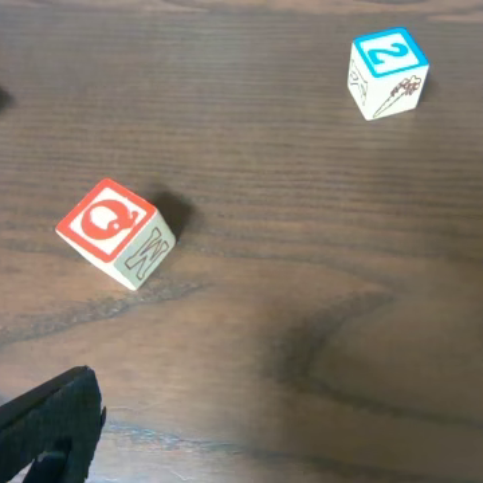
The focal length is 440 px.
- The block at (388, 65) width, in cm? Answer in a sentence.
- In reality, the block at (388, 65) is 4 centimetres wide.
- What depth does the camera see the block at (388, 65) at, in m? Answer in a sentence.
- In camera coordinates, the block at (388, 65) has a depth of 0.21 metres.
